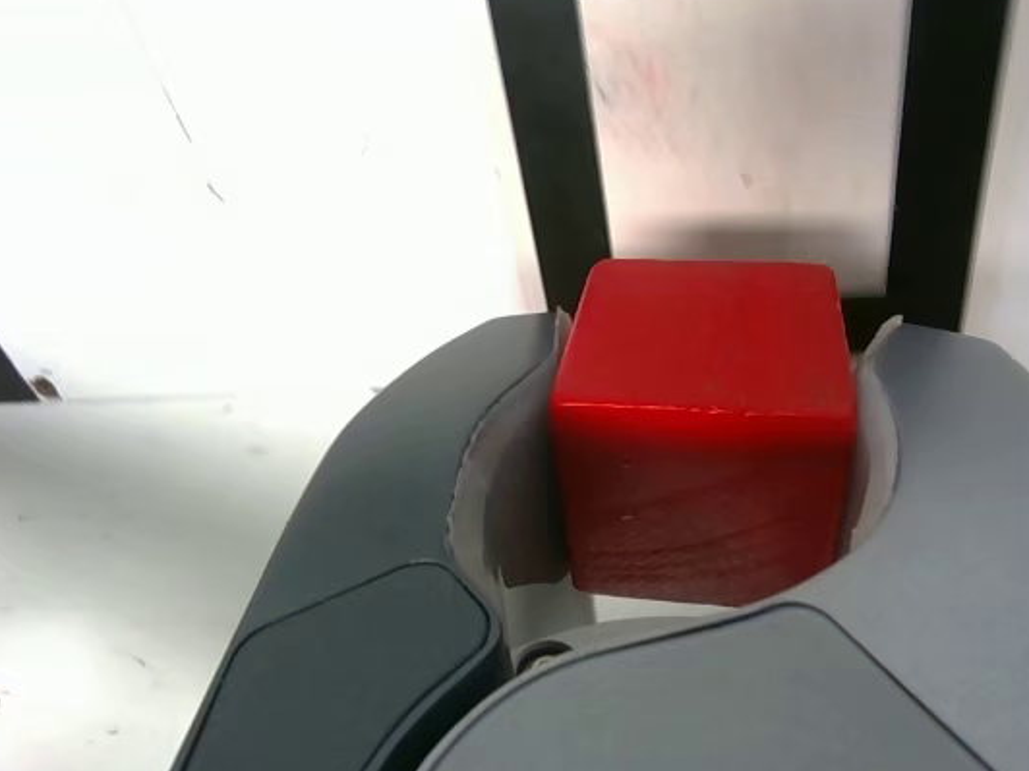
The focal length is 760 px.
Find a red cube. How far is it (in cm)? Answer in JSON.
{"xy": [705, 414], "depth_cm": 9.7}
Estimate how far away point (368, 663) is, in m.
0.07
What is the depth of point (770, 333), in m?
0.11
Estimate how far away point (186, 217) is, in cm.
18.9
